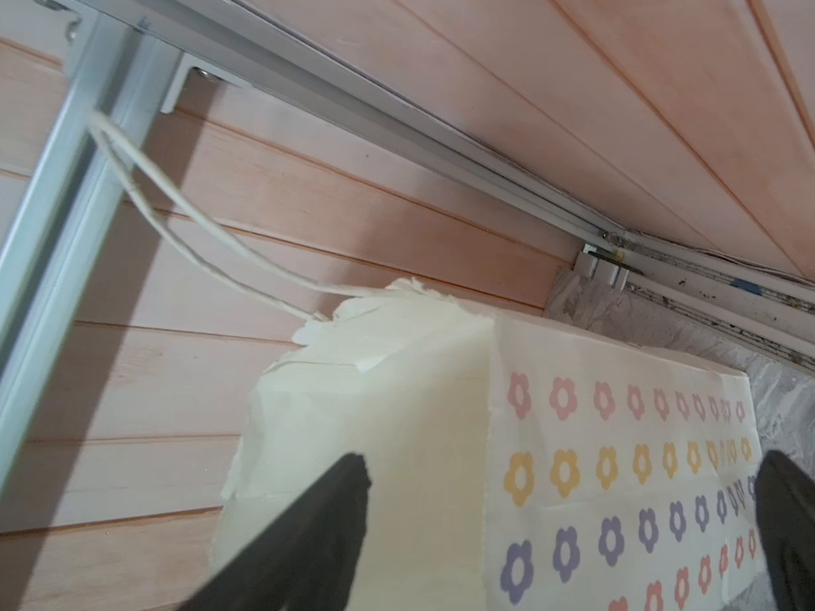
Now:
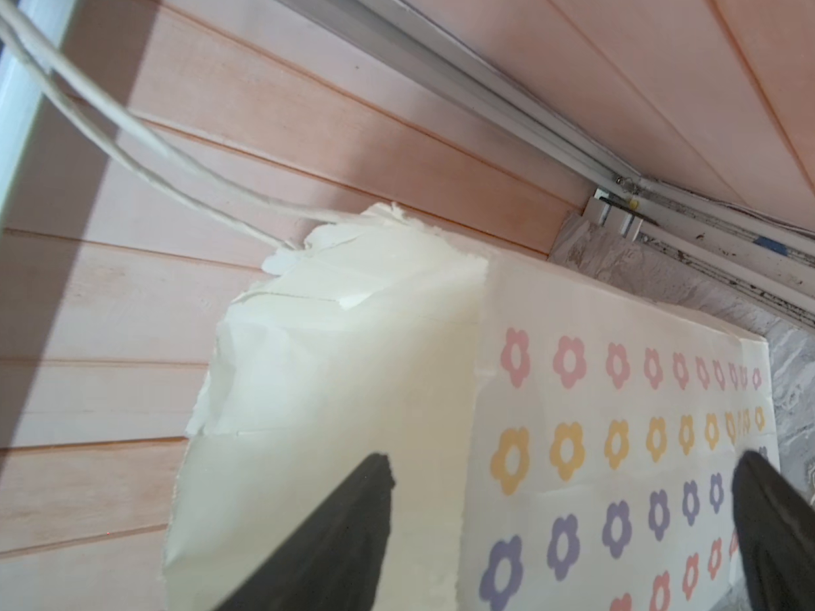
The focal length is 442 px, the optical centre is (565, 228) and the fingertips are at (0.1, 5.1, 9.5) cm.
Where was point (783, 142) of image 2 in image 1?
[735, 202]
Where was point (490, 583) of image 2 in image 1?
[508, 577]
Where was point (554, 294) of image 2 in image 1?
[549, 343]
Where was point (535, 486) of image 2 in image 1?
[540, 501]
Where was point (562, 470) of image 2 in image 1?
[562, 489]
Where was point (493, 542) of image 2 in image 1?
[509, 543]
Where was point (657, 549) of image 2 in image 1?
[648, 560]
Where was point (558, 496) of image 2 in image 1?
[559, 510]
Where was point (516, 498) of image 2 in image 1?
[525, 509]
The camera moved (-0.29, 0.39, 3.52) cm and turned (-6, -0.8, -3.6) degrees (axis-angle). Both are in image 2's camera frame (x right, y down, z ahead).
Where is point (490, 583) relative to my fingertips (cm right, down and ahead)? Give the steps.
In image 1: (508, 577)
Lens distortion: small
Corrected for the turn = (508, 577) rotated by (6, 0.8, 3.6) degrees = (499, 503)
Parallax in y = 503 - 583 = -80 px
Pixels from centre = 503 - 228 = 275 px
Depth = (focal length × move down - pixels from centre × move ahead) / parallax = (442 × 0.39 - 275 × 3.52) / (-80) = (172.38 - 968) / (-80) = -795.62 / (-80) = 9.9 cm
Right of the camera ≈ -1.7 cm
Down from the camera ≈ 7.5 cm
From the fingertips = (right, down, depth) - fingertips = (-1.7, 7.5, 9.9) - (0.1, 5.1, 9.5) = (-1.8, 2.4, 0.4) cm
Would the fingertips close on that exact spot? no
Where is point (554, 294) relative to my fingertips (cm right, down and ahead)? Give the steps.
In image 1: (549, 343)
Lens distortion: small
Corrected for the turn = (549, 343) rotated by (6, 0.8, 3.6) degrees = (550, 294)
Parallax in x = 550 - 554 = -4 px, too small to triangulate
Depth ≈ 12.8 cm
Right of the camera = (x - centre x) × depth / focal length = (554 - 565) × 12.8 / 442 = -0.3 cm
Down from the camera = (y - centre y) × depth / focal length = (294 - 228) × 12.8 / 442 = 1.9 cm
From the fingertips = (right, down, depth) - fingertips = (-0.3, 1.9, 12.8) - (0.1, 5.1, 9.5) = (-0.4, -3.2, 3.3) cm
Would the fingertips close on that exact spot? no
